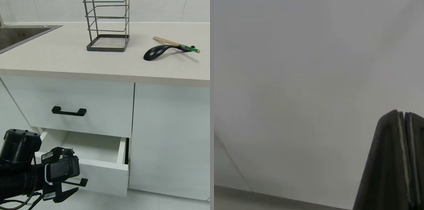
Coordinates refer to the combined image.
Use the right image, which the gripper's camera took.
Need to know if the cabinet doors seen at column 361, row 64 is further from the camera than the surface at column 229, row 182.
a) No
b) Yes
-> a
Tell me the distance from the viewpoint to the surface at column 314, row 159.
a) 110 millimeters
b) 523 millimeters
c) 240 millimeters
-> b
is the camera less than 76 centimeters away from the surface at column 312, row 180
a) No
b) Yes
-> b
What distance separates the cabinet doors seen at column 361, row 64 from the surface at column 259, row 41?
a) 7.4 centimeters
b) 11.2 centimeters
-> b
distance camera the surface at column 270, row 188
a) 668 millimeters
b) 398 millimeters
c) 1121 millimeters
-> a
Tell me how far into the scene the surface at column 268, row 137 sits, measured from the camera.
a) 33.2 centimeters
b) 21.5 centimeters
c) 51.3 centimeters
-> c
